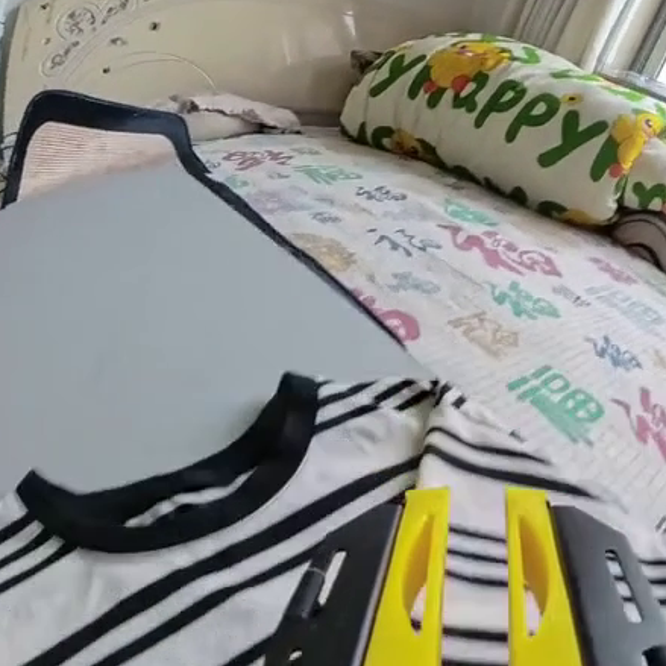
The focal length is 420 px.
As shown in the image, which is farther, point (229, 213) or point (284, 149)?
point (284, 149)

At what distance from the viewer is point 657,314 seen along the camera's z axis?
681 millimetres

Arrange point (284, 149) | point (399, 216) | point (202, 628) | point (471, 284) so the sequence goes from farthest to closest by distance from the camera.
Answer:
point (284, 149)
point (399, 216)
point (471, 284)
point (202, 628)

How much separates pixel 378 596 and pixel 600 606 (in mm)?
46

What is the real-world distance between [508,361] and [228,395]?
0.30 metres

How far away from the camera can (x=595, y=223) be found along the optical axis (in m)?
1.09

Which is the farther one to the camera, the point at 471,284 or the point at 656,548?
the point at 471,284

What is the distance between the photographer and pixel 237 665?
0.566 feet

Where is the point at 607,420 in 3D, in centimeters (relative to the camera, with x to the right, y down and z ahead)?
(29.0, 8.1, 38.5)

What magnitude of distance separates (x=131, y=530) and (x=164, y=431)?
97 millimetres

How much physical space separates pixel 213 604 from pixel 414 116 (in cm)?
144.6

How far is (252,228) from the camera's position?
69.0cm

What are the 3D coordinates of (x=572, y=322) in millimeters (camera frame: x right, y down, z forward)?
(337, -32, 558)

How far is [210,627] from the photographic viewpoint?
0.19 meters

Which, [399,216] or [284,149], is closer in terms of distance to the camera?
[399,216]

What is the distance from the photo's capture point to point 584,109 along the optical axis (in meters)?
0.97

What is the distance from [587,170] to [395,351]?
0.93 metres

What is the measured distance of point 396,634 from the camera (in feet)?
0.21

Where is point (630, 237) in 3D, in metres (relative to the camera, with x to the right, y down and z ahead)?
(0.832, -0.348, 1.078)

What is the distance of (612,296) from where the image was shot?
69.8 cm

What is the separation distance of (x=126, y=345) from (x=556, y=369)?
458 millimetres

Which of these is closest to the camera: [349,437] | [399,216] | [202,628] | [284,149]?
[202,628]

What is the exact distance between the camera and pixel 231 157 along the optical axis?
1.18 meters
